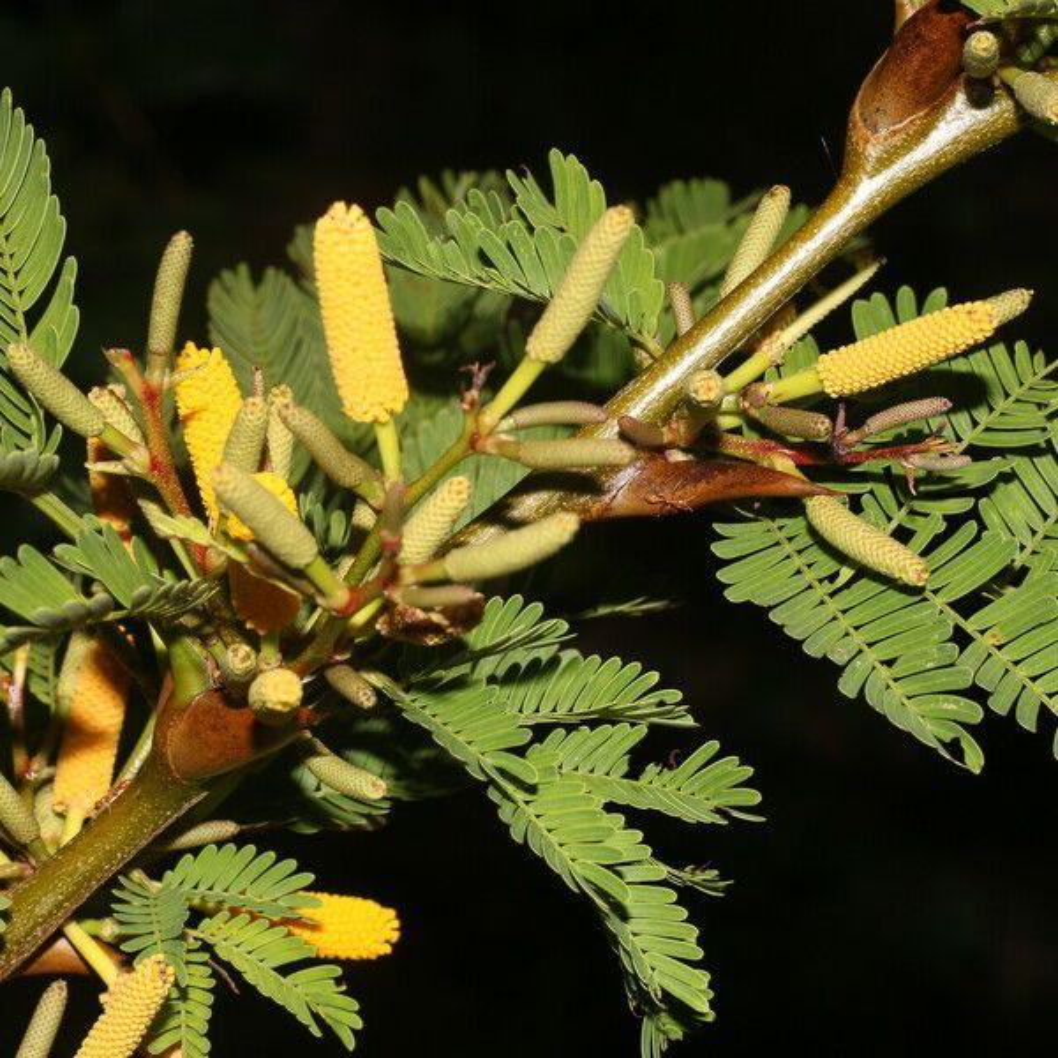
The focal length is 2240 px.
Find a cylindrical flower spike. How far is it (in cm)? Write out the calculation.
Pixel: (893, 353)
Endpoints: (769, 397), (1007, 309)
Apparent span = sqrt((1007 - 769)**2 + (397 - 309)**2) = 254 px
Physical span ~ 3.5 cm
Distance = focal length * physical span / apparent span = 2240 * 3.5 / 254 = 30.9 cm
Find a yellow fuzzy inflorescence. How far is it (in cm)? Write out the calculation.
Pixel: (358, 316)
Endpoints: (337, 203), (378, 422)
Apparent span = sqrt((378 - 337)**2 + (422 - 203)**2) = 223 px
Physical span ~ 2.8 cm
Distance = focal length * physical span / apparent span = 2240 * 2.8 / 223 = 28.1 cm
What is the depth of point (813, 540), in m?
0.326
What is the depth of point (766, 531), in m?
0.327
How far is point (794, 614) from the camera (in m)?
0.322
